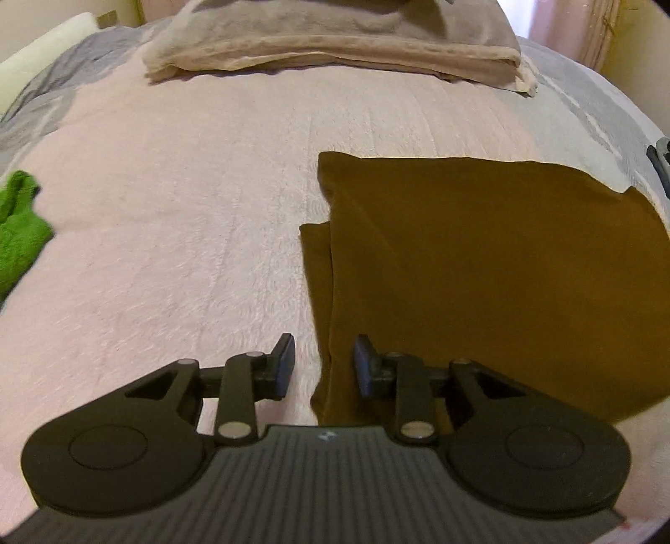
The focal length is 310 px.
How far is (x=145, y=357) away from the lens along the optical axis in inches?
6.86

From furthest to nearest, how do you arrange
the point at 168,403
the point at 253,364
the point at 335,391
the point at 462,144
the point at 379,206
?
1. the point at 462,144
2. the point at 379,206
3. the point at 335,391
4. the point at 253,364
5. the point at 168,403

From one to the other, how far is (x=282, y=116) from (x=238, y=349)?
0.923ft

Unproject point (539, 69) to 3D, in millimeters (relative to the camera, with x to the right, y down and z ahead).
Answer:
(513, -487, 522)

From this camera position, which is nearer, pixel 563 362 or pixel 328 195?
pixel 563 362

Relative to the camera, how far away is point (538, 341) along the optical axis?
0.17 m

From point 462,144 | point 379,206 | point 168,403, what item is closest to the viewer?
point 168,403

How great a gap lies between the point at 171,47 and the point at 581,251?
0.66 meters

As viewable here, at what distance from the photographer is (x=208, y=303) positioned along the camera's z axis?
0.20m

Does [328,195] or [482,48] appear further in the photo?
[482,48]

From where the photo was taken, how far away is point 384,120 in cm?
33.7

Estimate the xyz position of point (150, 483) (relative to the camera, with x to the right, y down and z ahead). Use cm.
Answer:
(-3.3, 4.0, 3.9)

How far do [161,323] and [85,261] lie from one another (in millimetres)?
119

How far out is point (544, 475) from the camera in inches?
1.50

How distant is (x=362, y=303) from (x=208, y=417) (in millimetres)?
117

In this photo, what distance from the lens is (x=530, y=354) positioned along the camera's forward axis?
0.559ft

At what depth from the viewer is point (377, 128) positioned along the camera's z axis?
325 millimetres

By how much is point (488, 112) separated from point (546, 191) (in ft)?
0.60

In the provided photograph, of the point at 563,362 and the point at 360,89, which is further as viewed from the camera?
the point at 360,89

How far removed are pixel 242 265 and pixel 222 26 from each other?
1.523 ft

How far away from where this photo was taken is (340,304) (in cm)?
19.3

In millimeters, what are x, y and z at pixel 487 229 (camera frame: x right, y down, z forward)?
(126, -29, 230)

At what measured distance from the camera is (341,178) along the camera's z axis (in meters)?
0.26
